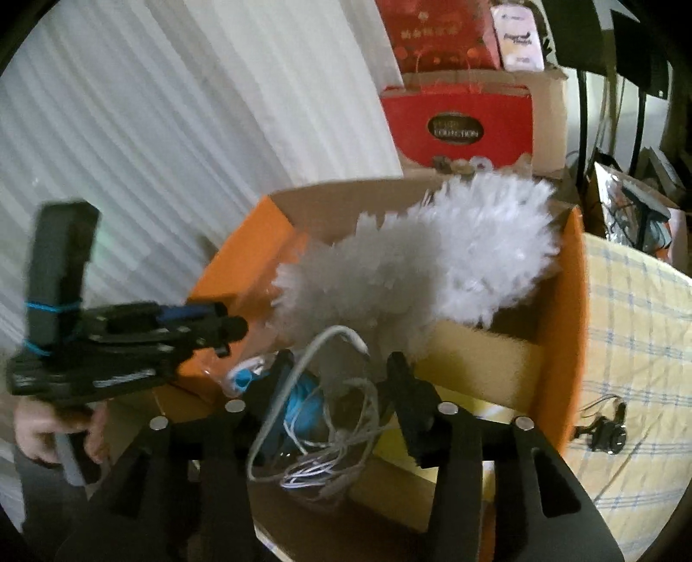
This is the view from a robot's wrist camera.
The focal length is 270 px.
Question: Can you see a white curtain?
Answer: Yes.

